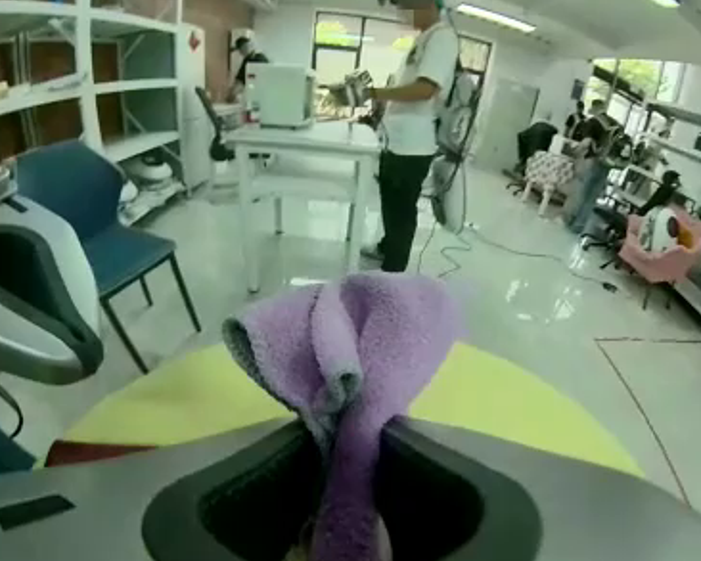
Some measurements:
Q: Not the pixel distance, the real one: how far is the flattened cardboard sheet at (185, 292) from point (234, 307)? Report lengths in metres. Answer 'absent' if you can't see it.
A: absent
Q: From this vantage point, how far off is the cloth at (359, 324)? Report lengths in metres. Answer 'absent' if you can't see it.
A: ~0.11 meters
